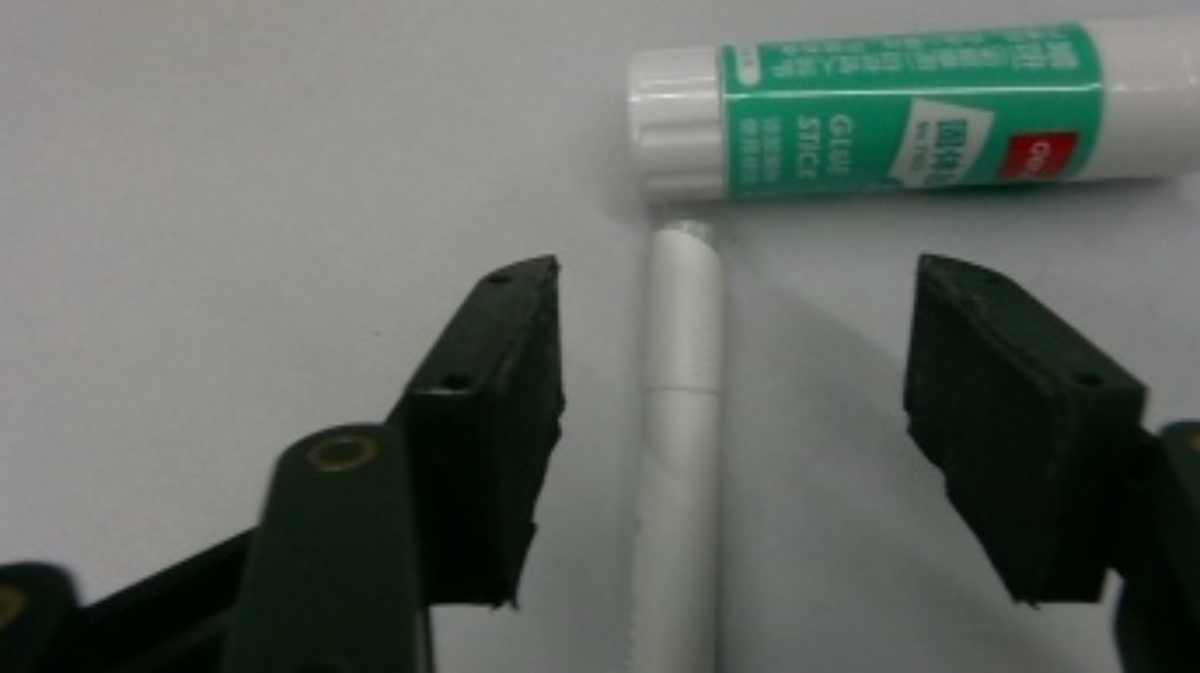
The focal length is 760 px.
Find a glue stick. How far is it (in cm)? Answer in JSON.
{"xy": [1097, 99], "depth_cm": 11.3}
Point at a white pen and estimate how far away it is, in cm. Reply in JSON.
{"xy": [675, 549], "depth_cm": 11.0}
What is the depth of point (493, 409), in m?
0.068
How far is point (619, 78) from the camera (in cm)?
14.5
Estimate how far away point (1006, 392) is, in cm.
7.4
